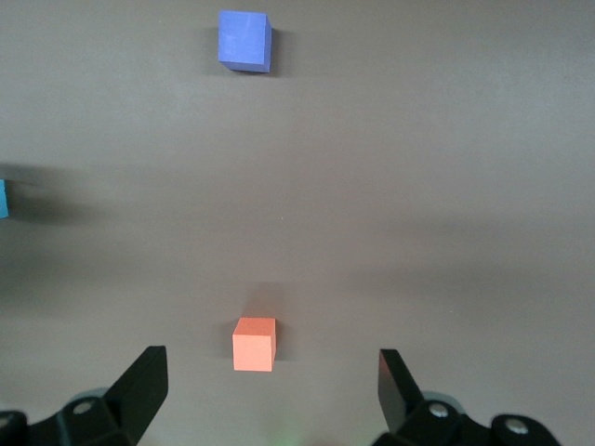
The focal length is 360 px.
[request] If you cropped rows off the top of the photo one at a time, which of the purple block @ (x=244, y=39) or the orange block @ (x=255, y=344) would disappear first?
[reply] the purple block
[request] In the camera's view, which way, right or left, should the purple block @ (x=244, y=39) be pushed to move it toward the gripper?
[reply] right
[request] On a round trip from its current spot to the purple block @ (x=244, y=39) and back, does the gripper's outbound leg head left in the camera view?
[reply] yes
